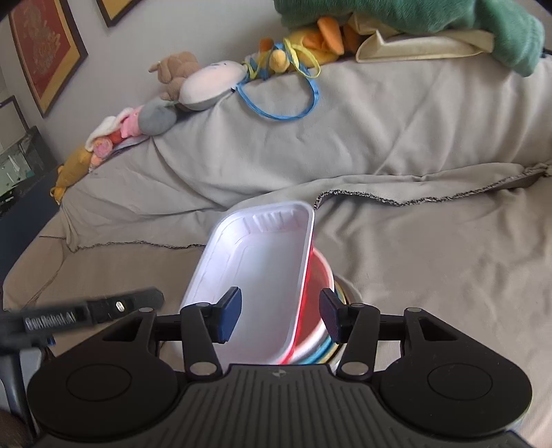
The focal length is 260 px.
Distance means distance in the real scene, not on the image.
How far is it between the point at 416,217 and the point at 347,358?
41.5 cm

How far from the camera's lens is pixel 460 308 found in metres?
0.260

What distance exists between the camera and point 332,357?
237 mm

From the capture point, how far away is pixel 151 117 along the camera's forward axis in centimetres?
55.1

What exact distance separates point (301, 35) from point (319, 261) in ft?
1.530

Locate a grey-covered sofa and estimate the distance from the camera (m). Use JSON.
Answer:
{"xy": [431, 241], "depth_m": 0.357}

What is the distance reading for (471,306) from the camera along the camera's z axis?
0.833 feet

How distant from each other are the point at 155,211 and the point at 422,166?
2.657 ft

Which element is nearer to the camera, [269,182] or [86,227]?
[269,182]

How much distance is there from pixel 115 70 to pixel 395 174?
107.2 centimetres

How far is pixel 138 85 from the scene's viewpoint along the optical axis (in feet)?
2.450

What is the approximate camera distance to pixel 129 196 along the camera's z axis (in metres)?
0.824

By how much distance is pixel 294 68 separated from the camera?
45.1 cm

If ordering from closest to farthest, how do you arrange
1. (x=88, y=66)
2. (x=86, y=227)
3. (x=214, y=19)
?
(x=214, y=19), (x=88, y=66), (x=86, y=227)

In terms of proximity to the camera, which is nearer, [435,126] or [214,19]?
[435,126]

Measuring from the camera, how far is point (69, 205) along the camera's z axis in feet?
3.383

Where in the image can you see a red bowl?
[316,293]

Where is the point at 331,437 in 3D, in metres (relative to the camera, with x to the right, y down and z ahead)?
(0.010, 0.039, 0.036)

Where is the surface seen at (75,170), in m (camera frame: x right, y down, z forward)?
(-0.915, -0.280, 0.860)
